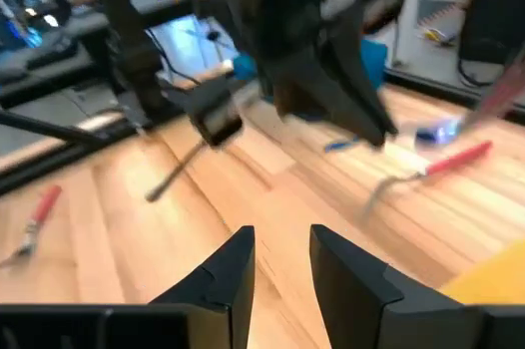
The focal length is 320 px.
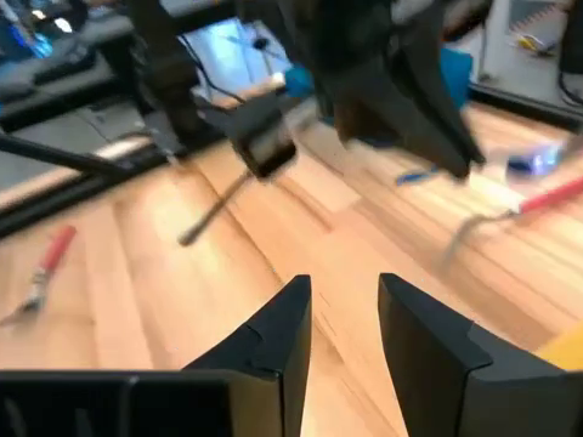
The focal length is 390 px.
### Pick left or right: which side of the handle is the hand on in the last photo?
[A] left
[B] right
[A]

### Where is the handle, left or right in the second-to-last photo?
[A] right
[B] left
[A]

